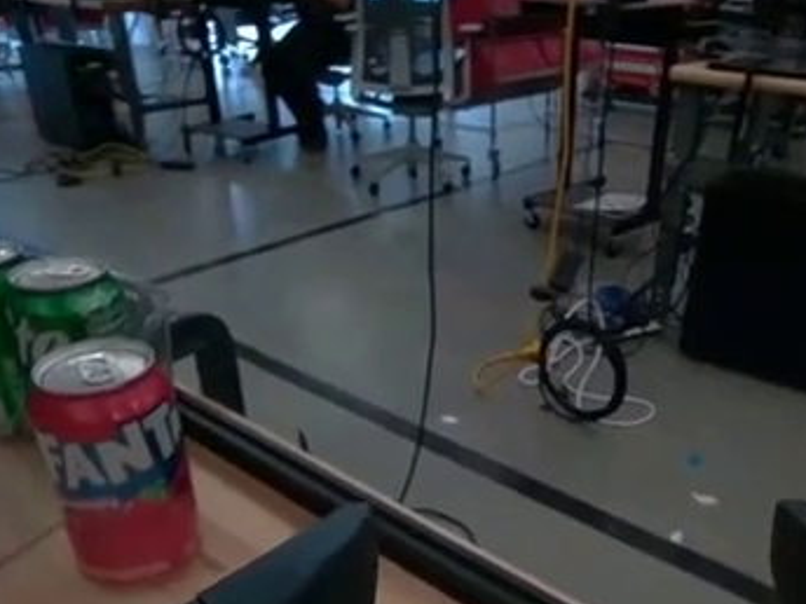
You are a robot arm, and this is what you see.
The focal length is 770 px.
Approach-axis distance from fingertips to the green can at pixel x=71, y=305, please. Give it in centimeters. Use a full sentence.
Only counting the approach direction, the green can at pixel x=71, y=305 is forward of the fingertip plane by 34.3 cm.
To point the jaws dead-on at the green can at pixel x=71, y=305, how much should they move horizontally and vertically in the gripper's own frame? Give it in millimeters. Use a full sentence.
To line the gripper up with the green can at pixel x=71, y=305 in its own frame, it should move 257 mm left and 48 mm down.
